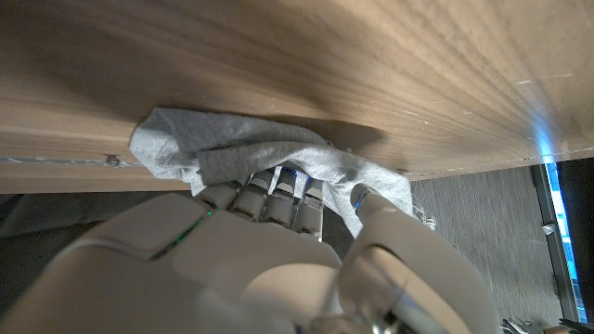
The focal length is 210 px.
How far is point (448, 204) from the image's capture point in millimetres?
1603

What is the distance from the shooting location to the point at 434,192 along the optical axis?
165.3cm

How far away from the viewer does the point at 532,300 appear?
1.34m

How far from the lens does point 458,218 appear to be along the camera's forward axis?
156.7 centimetres
